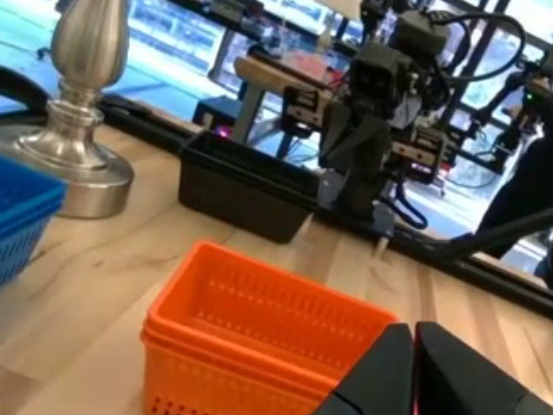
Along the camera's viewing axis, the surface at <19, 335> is 36.0 centimeters out.
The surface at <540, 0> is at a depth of 387.0 centimeters.
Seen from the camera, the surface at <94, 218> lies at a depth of 53.4 centimeters.
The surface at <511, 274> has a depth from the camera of 79.9 centimeters.
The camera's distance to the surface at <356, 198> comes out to 76.6 centimeters.
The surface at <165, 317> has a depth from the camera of 31.7 centimeters.
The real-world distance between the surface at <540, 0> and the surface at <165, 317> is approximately 435.8 centimeters.
